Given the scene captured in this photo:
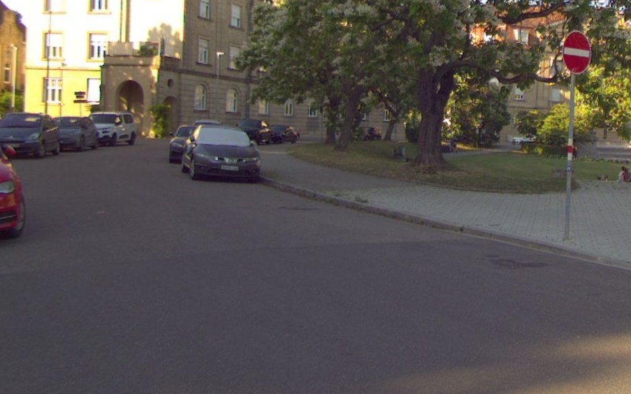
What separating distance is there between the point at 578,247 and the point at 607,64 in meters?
12.2

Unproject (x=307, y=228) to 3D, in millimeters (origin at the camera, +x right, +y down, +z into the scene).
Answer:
(-85, 423, 10076)

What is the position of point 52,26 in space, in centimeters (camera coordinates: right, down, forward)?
(-2316, -1476, 6463)

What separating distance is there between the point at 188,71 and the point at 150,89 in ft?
16.0

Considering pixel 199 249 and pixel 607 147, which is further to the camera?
pixel 607 147

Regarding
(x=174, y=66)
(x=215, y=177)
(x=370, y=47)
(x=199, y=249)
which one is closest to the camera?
(x=199, y=249)

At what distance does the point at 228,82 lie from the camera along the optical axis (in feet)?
225

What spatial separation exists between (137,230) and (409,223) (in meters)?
4.09

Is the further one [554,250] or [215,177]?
[215,177]

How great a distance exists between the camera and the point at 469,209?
12.3 m

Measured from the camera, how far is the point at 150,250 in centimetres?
826

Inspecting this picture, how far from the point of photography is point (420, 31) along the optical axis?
18.4 meters

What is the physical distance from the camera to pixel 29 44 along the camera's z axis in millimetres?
65476

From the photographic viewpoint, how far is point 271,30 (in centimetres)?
1862

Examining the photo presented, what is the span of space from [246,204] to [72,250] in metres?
4.89

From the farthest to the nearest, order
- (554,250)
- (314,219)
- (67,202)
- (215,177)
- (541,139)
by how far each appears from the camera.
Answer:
(541,139) > (215,177) > (67,202) > (314,219) > (554,250)

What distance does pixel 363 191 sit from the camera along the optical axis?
15302 millimetres

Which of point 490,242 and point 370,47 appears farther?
point 370,47

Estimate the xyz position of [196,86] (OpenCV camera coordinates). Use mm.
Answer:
(-10578, -9748, 64392)

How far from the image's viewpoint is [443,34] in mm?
16612

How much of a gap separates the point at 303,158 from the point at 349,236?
1833 cm

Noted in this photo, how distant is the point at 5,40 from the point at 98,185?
66.2 meters

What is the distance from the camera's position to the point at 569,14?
63.1 ft
